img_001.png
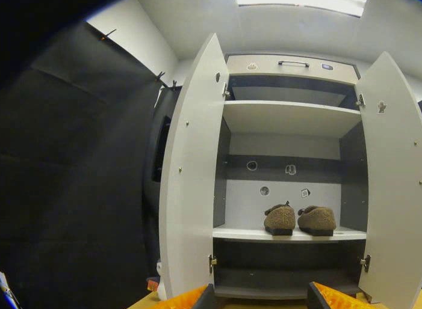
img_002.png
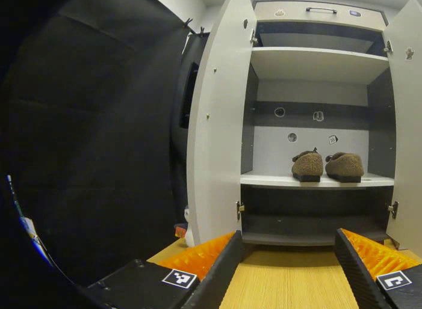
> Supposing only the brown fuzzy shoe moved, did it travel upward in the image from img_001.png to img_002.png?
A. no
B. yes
B
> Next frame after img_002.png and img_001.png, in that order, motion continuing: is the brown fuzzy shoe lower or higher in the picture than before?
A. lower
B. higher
A
